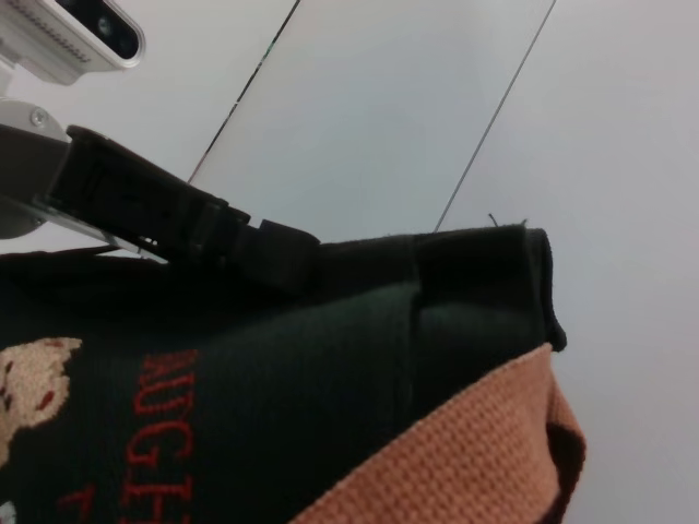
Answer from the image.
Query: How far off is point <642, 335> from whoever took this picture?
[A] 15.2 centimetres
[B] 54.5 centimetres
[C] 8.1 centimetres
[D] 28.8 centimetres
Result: [B] 54.5 centimetres
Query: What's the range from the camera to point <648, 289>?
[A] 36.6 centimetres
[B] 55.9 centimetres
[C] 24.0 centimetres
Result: [B] 55.9 centimetres
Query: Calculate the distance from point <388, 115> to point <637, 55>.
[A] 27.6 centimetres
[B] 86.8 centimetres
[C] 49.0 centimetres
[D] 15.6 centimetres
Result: [A] 27.6 centimetres
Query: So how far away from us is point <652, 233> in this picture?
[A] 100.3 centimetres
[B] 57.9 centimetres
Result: [B] 57.9 centimetres
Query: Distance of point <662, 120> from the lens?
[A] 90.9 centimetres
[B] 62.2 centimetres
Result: [B] 62.2 centimetres
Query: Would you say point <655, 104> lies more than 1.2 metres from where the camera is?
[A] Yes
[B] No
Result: [B] No
